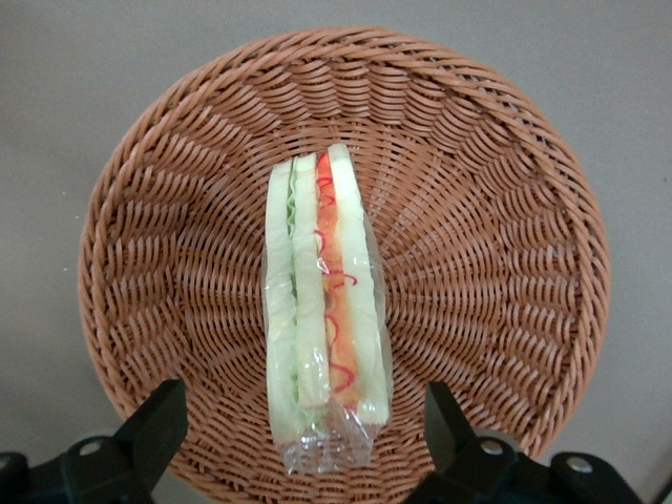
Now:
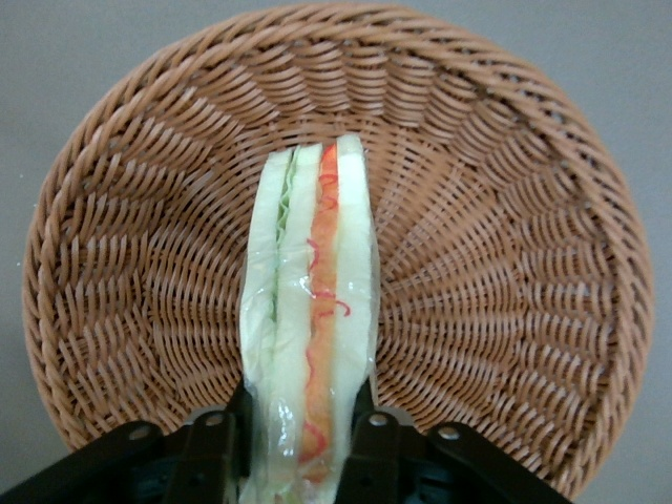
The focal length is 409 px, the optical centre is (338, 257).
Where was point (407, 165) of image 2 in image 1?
[394, 157]
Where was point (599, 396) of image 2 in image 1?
[571, 342]
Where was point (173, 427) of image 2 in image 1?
[209, 401]
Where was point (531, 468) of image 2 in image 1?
[522, 411]
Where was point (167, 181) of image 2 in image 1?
[190, 186]
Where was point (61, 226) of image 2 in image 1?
[107, 230]
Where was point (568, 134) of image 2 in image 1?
[524, 121]
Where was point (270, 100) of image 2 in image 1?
[273, 111]
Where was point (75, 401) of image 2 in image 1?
[126, 379]
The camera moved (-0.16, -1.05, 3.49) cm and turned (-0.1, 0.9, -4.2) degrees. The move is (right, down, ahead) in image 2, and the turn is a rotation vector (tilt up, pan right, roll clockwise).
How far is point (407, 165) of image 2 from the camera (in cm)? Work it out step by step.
In image 1: (394, 157)
Lens distortion: small
Without the rotation = (394, 157) rotated by (0.1, -0.9, 4.2) degrees = (395, 161)
Parallax in x = 395 - 407 = -12 px
Pixels from centre = 395 - 338 = 57 px
Depth = (focal length * move right - pixels from centre * move ahead) / parallax = (409 * (-0.16) - 57 * 3.49) / (-12) = (-65.44 - 198.93) / (-12) = -264.37 / (-12) = 22.0 cm
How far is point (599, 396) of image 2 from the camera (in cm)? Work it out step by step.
In image 1: (571, 342)
Lens distortion: small
Without the rotation = (571, 342) rotated by (0.1, -0.9, 4.2) degrees = (556, 357)
Parallax in x = 556 - 599 = -43 px
Pixels from centre = 556 - 338 = 218 px
Depth = (focal length * move right - pixels from centre * move ahead) / parallax = (409 * (-0.16) - 218 * 3.49) / (-43) = (-65.44 - 760.82) / (-43) = -826.26 / (-43) = 19.2 cm
